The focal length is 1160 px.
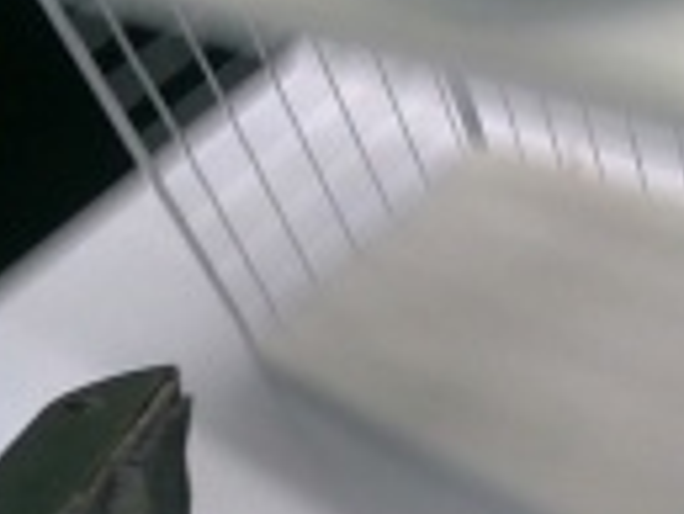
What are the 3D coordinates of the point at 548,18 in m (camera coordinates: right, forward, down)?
(0.044, 0.244, -0.049)

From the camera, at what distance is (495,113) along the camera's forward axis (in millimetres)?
577

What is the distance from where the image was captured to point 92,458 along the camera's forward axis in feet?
0.285

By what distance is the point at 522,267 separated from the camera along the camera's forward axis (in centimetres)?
48.0

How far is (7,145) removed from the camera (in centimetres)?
111.7

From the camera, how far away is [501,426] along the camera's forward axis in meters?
0.419

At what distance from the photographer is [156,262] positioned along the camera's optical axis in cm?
61.7

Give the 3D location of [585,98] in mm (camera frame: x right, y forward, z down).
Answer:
(48, 228, -31)

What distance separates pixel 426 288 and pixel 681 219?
0.110 m

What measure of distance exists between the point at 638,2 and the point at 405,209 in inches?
12.36

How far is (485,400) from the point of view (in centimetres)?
43.3

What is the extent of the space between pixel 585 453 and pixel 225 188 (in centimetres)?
30.6

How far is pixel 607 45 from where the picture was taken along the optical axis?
0.745 feet

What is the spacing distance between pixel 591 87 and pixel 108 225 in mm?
474

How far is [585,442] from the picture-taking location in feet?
1.302

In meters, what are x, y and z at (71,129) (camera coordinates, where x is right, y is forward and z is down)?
(-0.252, 1.142, -0.118)

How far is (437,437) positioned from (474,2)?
207mm
